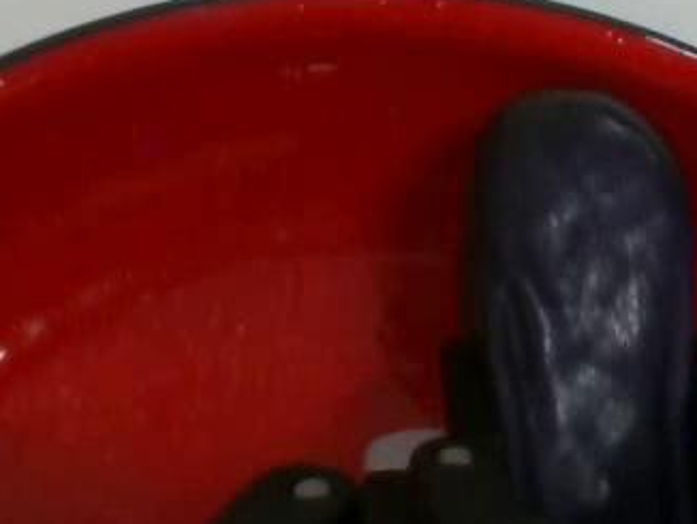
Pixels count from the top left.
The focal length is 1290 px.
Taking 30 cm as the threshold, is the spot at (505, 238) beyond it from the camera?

Nope.

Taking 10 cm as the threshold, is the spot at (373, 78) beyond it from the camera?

Yep.

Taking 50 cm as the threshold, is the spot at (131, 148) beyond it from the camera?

Nope.

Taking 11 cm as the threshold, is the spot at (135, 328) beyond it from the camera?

Yep.

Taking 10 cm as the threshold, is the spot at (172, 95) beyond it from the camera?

Yep.

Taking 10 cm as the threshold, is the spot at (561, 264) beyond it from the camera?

Yep.

